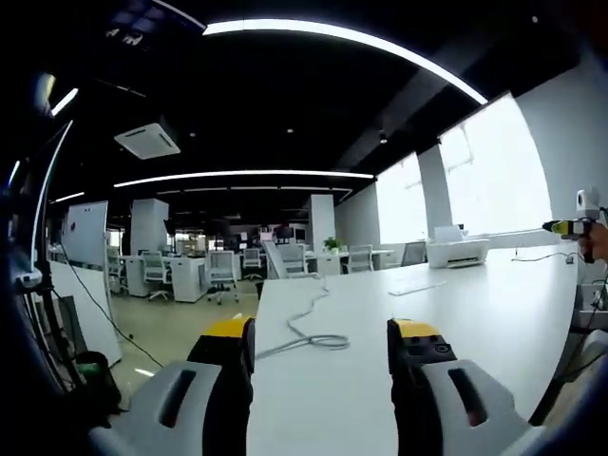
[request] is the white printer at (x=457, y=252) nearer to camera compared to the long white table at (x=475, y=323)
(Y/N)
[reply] N
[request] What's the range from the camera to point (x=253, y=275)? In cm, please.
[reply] Somewhere near 512.2 cm.
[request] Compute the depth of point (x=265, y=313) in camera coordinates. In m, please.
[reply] 0.505 m, roughly.
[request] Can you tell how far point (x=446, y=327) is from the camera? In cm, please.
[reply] Point (x=446, y=327) sits about 30.9 cm away.
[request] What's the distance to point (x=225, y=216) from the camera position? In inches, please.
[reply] I'd estimate 208.6 in.
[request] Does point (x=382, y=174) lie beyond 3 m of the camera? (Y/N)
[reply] Y
